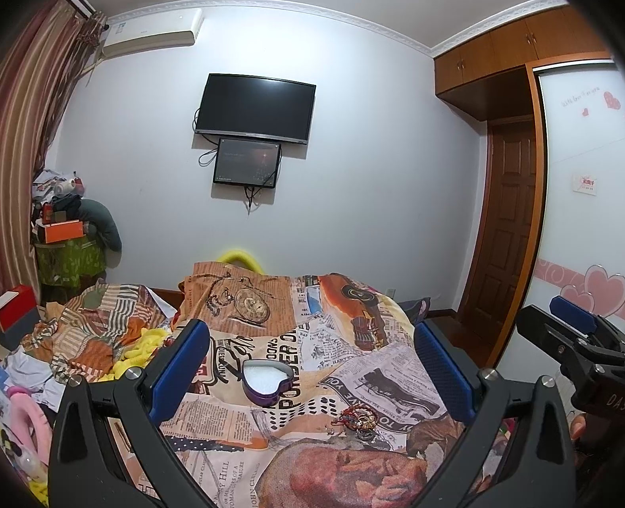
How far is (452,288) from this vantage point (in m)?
2.149

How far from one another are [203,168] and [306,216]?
0.768 metres

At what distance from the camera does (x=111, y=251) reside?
1.338 metres

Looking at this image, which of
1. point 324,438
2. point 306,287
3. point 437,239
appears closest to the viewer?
point 324,438

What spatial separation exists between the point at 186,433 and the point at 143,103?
1884 millimetres

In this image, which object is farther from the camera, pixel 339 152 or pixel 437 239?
pixel 437 239

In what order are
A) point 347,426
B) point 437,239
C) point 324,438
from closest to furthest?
point 324,438, point 347,426, point 437,239

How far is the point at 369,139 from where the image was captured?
1599mm

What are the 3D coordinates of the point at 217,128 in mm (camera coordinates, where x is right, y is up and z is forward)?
(-588, 779, 1290)

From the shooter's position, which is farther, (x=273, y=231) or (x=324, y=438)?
(x=273, y=231)

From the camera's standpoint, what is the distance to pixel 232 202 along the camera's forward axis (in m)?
1.499

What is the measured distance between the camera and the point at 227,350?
481mm

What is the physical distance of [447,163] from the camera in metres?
1.797

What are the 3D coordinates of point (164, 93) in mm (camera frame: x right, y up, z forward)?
(-1022, 1110, 1177)

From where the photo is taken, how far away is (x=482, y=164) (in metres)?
1.846

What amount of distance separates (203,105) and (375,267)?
1.695m

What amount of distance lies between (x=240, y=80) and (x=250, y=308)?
1.407 meters

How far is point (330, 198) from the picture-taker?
64.66 inches

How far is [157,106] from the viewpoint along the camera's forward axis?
1192 millimetres

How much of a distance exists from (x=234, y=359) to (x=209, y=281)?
36.1 cm

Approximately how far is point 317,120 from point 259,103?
411 millimetres

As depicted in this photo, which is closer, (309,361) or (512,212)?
(309,361)

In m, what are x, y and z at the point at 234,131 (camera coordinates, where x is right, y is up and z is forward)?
(-0.481, 0.760, 1.321)
